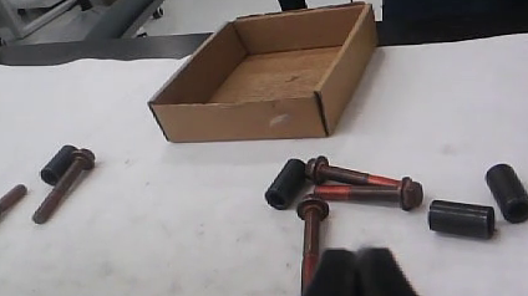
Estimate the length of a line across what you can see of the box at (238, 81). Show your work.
Real span: about 17.5 cm
Edge pixels: (158, 92), (365, 66)
Apparent span = sqrt((365 - 158)^2 + (92 - 66)^2) = 209 px
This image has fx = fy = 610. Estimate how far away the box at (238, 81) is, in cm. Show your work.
Distance = focal length * real span / apparent span = 610 * 17.5 / 209 = 51.1 cm
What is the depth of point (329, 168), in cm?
40.6
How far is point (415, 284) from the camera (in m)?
0.322
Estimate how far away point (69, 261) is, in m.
0.413
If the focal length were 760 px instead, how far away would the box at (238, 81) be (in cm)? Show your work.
Distance = focal length * real span / apparent span = 760 * 17.5 / 209 = 63.6 cm
